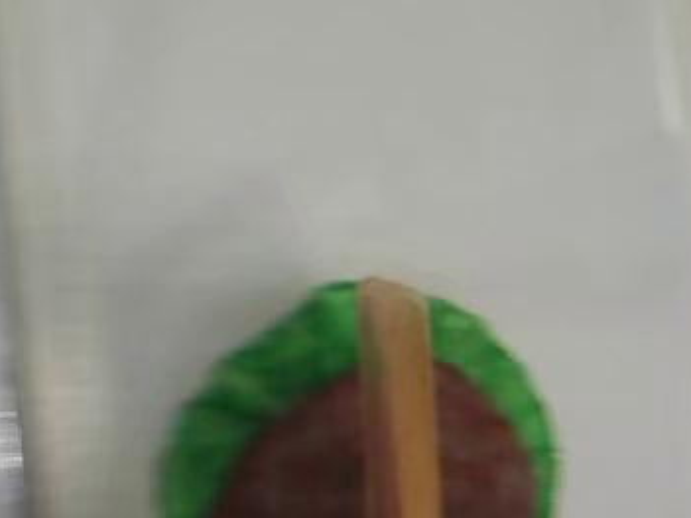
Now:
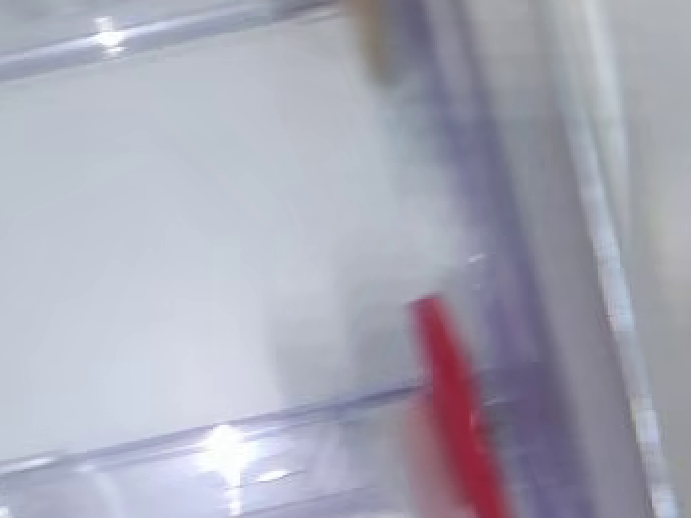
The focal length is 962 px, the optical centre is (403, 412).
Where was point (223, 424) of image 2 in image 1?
out of view
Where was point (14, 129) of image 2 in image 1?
out of view
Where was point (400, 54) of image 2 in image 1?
out of view
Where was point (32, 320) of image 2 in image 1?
out of view
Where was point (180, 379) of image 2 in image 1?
out of view
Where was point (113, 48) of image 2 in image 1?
out of view
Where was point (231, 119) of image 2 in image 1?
out of view
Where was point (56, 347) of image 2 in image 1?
out of view
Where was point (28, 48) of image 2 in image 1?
out of view
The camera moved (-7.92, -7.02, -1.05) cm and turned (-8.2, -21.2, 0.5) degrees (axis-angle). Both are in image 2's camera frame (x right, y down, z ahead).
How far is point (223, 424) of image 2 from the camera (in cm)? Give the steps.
Same point in image 1: out of view, so can't triangulate
Depth ≈ 28.4 cm
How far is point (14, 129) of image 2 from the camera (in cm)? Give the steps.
Same point in image 1: out of view, so can't triangulate
Depth ≈ 26.9 cm
